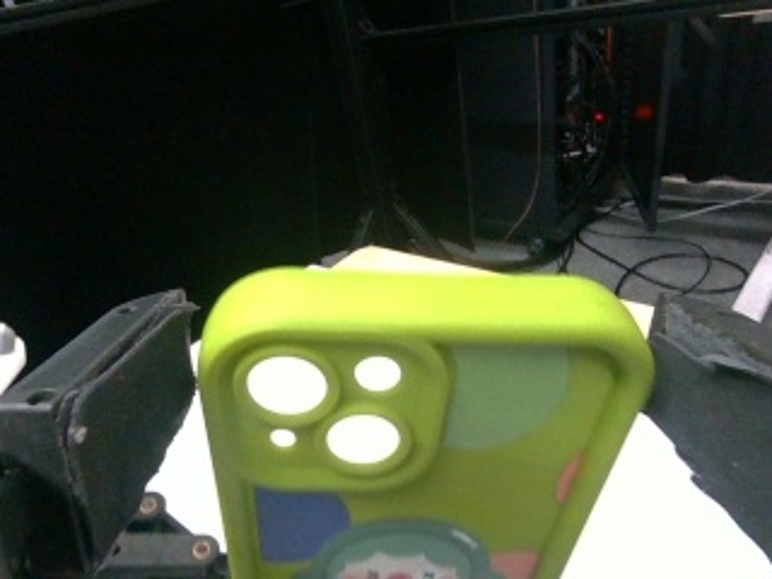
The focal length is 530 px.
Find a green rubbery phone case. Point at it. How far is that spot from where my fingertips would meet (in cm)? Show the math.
Where the fingertips would meet: at (402, 318), depth ≈ 11.2 cm
Green rubbery phone case: at (423, 399), depth ≈ 8.4 cm
Forward = object depth - fingertip depth = 8.4 - 11.2 = -2.8 cm
Right of the fingertips ≈ 0.1 cm
Down from the fingertips ≈ 1.1 cm
Total distance = √(forward² + right² + down²) = √((-2.8)² + 0.1² + 1.1²) = 3.0 cm
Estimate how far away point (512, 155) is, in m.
1.547
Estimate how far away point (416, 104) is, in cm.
149.4
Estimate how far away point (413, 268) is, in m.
0.634
